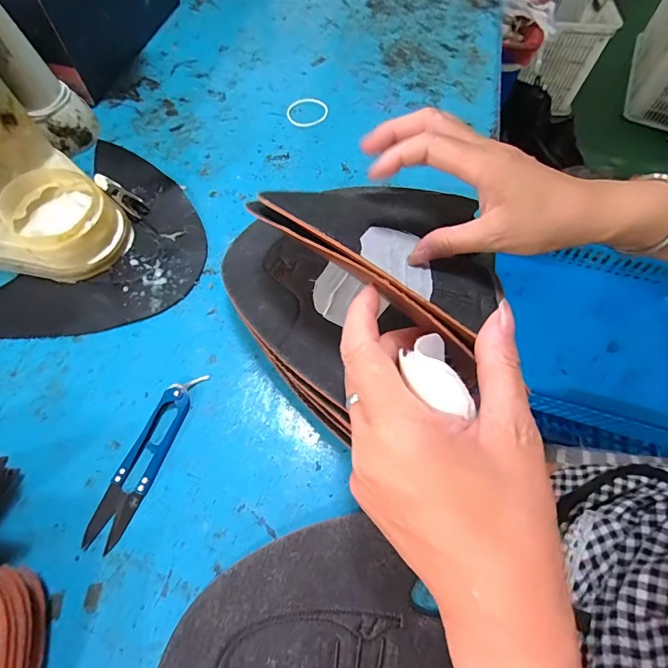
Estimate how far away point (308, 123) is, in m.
0.412
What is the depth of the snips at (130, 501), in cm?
27.0
